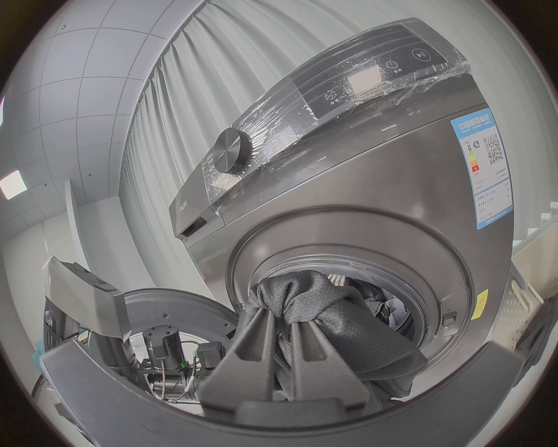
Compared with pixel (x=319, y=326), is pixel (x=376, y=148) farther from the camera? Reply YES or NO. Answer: YES.
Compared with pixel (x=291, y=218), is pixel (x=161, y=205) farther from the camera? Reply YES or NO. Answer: YES.
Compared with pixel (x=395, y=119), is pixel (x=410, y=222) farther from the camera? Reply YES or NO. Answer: YES.
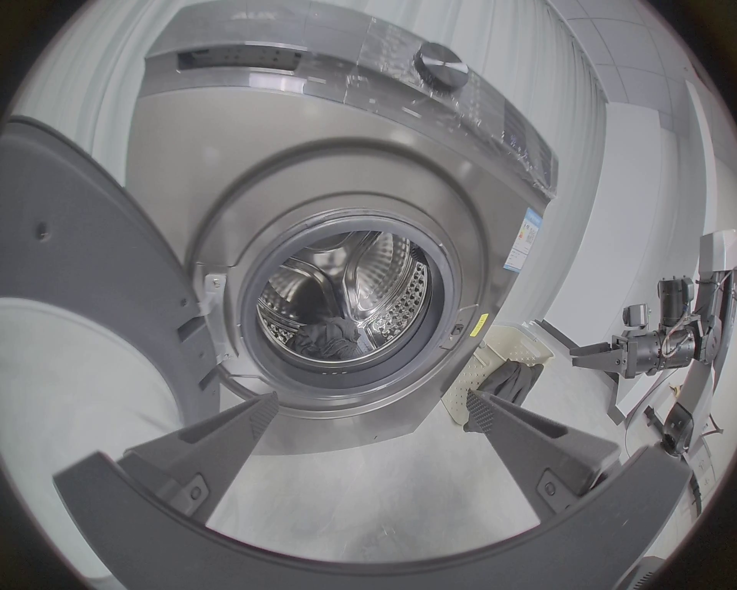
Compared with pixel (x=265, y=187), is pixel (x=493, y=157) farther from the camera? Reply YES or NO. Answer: YES.
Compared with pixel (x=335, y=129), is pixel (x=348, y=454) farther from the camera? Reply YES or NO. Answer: YES.
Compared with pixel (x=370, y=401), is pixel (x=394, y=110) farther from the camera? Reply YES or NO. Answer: NO.
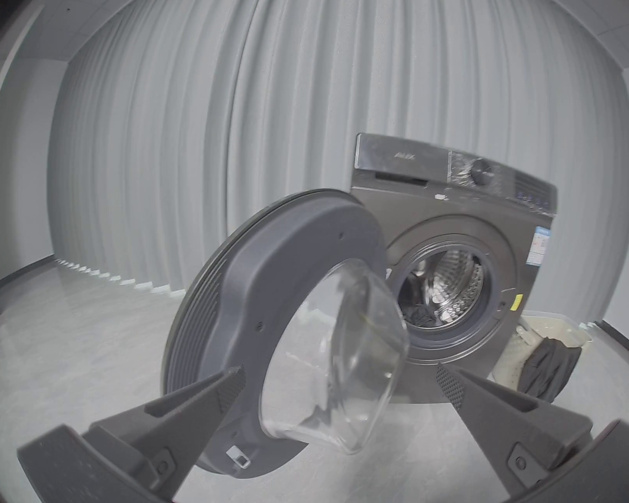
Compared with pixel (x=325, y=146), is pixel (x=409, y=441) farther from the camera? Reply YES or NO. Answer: NO.
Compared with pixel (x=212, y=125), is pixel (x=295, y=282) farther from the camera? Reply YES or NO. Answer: NO.
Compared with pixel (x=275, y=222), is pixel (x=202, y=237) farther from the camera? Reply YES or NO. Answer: YES.
